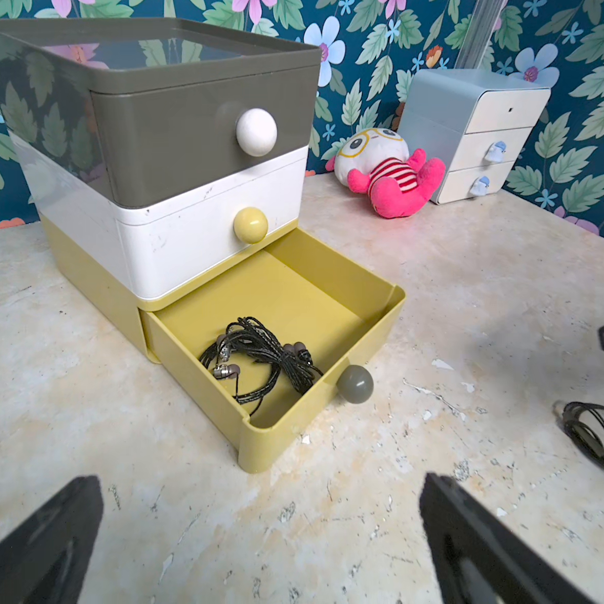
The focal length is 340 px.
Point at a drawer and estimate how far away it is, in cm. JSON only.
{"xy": [507, 109], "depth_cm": 52.0}
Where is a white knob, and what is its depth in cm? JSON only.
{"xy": [254, 126], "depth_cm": 23.0}
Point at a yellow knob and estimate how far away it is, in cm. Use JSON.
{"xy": [251, 221], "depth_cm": 27.8}
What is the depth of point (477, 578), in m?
0.064
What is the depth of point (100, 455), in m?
0.253
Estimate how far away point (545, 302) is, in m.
0.429
